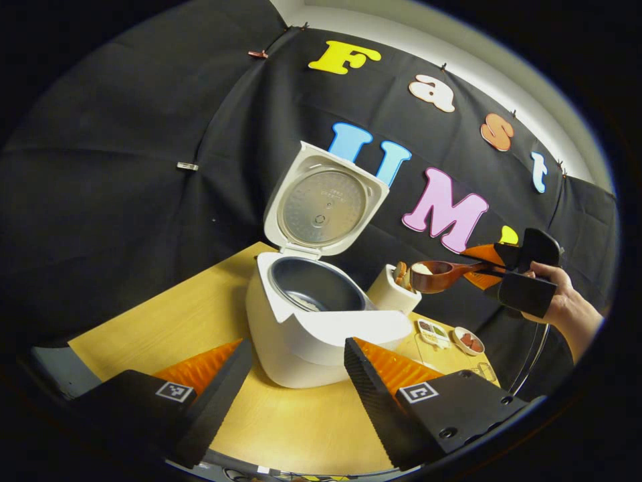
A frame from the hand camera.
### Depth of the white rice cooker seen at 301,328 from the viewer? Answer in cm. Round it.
Roughly 22 centimeters from the viewpoint.

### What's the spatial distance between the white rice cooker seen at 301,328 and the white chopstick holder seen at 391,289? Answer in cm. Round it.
Just about 39 centimeters.

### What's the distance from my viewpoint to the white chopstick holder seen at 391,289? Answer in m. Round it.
The depth is 0.55 meters.

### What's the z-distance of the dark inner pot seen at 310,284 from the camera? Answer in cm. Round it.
I'd say 49 centimeters.

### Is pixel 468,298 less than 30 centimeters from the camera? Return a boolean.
false

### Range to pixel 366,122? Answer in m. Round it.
Roughly 0.72 meters from the viewpoint.

